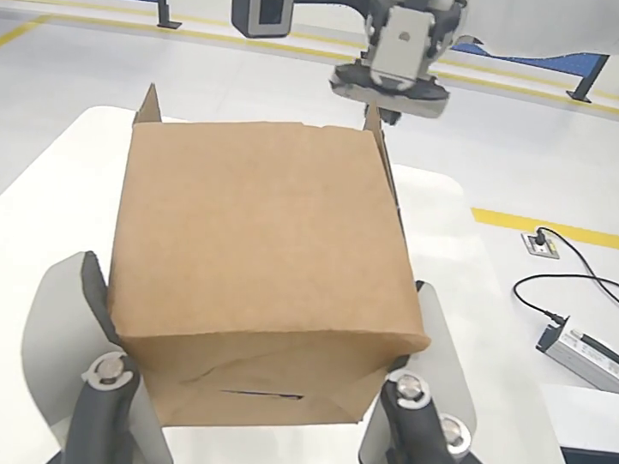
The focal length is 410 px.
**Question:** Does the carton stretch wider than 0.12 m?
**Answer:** No

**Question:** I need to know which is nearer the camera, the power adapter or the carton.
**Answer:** The carton

